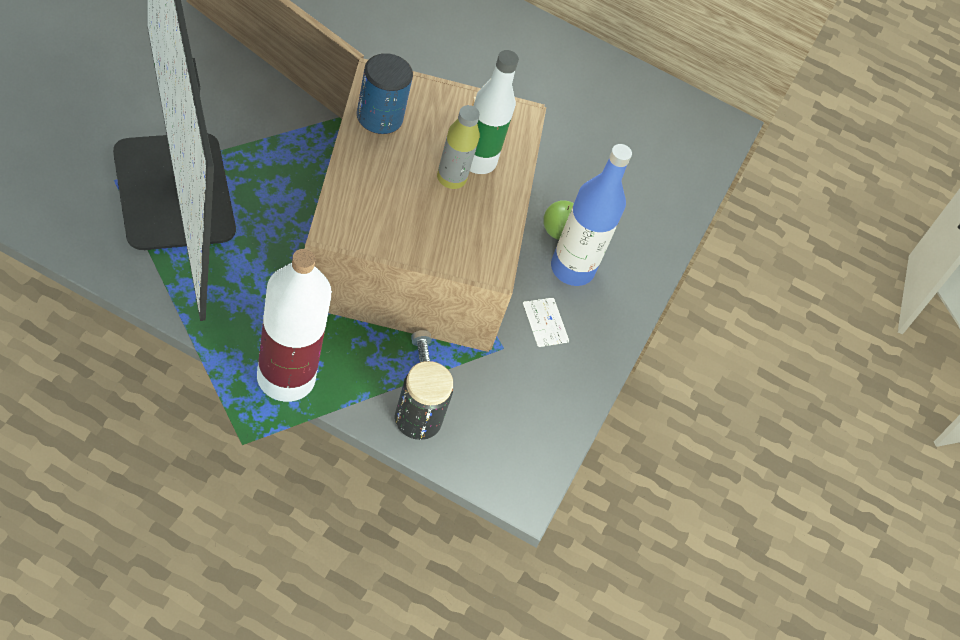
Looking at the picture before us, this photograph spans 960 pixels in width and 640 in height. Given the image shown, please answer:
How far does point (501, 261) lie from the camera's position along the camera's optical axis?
2150mm

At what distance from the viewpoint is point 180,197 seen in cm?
217.1

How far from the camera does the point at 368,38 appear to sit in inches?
100.98

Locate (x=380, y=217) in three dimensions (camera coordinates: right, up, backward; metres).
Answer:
(-0.149, 0.153, -2.152)

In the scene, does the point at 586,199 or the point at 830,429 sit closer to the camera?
the point at 586,199

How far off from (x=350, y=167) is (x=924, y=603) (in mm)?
1782

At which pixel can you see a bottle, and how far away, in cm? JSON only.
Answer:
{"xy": [494, 113], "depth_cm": 211.6}

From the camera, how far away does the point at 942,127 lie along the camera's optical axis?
158.69 inches

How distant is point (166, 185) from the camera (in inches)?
90.43

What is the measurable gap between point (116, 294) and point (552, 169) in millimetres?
772

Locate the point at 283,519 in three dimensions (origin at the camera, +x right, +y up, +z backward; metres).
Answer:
(-0.413, -0.419, -3.022)

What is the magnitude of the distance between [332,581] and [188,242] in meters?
1.070

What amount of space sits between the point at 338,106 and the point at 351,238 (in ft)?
1.298

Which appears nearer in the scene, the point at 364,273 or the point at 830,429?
the point at 364,273

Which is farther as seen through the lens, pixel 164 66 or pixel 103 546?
pixel 103 546

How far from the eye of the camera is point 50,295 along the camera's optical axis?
10.519 feet

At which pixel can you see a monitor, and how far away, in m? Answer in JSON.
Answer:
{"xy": [189, 158], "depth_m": 1.991}

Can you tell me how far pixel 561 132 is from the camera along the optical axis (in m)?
2.531

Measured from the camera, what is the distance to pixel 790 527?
3.243m
